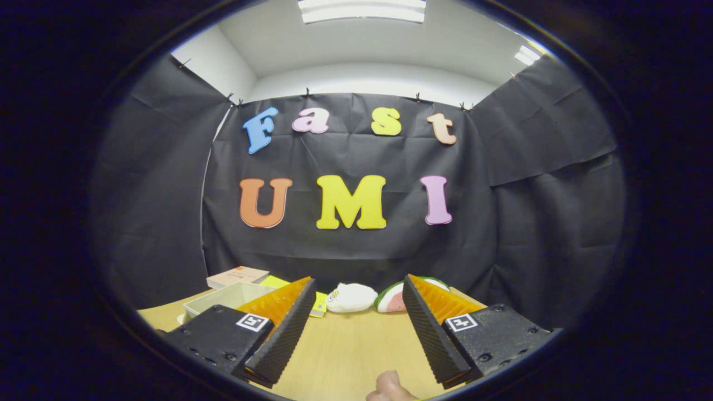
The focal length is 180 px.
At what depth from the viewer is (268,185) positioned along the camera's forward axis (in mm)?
859

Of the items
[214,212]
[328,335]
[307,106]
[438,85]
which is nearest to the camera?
[328,335]

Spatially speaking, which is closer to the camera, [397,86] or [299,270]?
[299,270]

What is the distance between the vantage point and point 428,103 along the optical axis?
1.027 m

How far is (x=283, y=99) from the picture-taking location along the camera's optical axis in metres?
0.934

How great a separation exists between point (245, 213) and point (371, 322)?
836 millimetres

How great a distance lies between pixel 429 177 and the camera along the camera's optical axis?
0.935m

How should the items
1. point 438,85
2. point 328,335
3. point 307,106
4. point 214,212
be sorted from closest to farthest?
point 328,335 < point 214,212 < point 307,106 < point 438,85

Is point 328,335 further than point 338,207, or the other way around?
point 338,207

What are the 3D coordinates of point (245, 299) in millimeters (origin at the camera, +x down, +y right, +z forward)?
(337, -362, 391)

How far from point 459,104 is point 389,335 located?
171.2cm

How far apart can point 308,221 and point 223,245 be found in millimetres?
553

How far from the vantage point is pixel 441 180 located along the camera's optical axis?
3.076 feet

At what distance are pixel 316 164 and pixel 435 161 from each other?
2.216ft

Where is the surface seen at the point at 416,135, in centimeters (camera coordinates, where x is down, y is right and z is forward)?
(-47.7, 33.2, 96.7)

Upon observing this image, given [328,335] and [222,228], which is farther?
[222,228]

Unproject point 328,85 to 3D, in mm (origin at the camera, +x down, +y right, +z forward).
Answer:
(-1012, -245, 1021)

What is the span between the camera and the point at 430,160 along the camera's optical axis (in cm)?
95.7

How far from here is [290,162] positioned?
0.891 meters

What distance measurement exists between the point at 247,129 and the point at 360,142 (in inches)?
29.60

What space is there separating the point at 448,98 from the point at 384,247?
1396 millimetres

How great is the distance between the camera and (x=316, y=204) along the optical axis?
877 millimetres

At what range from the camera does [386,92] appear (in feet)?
3.414
